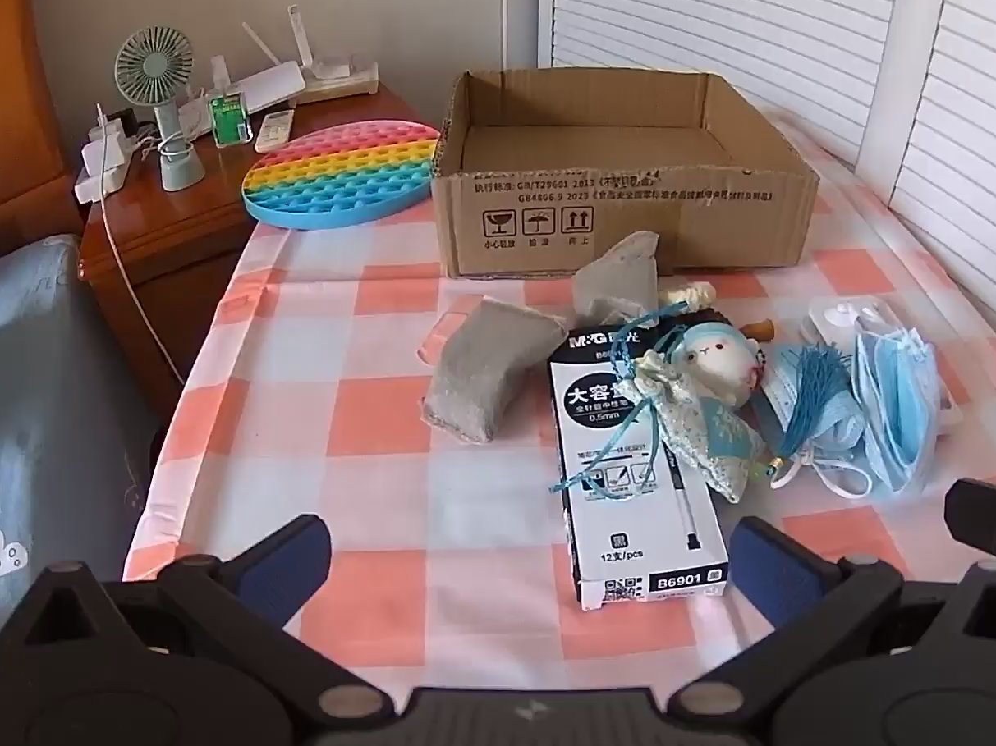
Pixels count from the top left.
If two balls were rolled at equal speed straight from the camera, one to the grey pouch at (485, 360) and one to the rainbow-striped pop toy, which object would be hit later, the grey pouch or the rainbow-striped pop toy?
=> the rainbow-striped pop toy
Which would a tape measure from the camera show a bigger reading for, the grey pouch or the rainbow-striped pop toy?
=> the rainbow-striped pop toy
